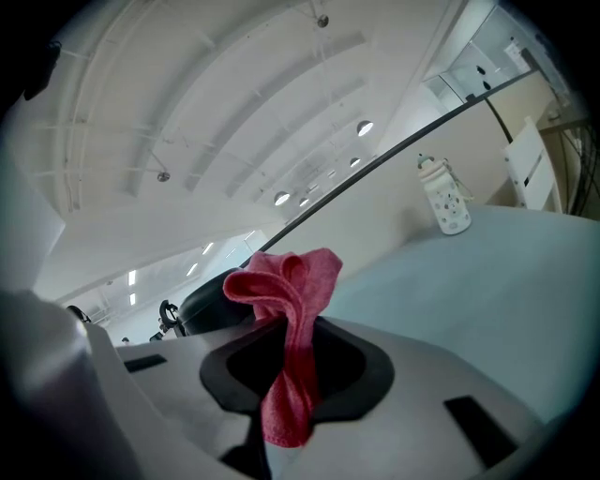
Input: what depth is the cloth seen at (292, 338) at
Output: Around 0.09 m.
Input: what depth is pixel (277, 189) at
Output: Around 5.30 m.
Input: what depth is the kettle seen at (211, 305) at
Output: Around 0.12 m.
